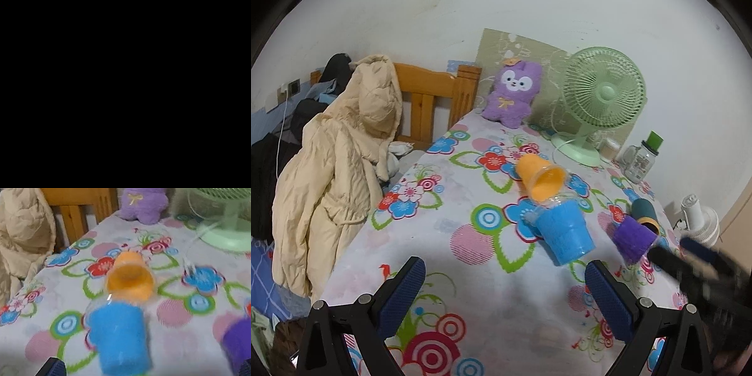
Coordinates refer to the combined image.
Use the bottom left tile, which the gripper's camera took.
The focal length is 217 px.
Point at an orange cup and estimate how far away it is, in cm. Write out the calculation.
Pixel: (130, 278)
Opposite edges: (107, 274), (154, 279)
Size in pixels = √((154 − 107)² + (279 − 274)²) = 47 px
Actual size ≈ 6.8 cm
Distance = focal length × actual size ÷ size in pixels = 217 × 6.8 ÷ 47 = 31.4 cm
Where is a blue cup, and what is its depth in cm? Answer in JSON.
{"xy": [120, 340], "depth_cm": 21.9}
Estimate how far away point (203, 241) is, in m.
0.471
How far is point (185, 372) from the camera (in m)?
0.243
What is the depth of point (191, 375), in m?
0.239
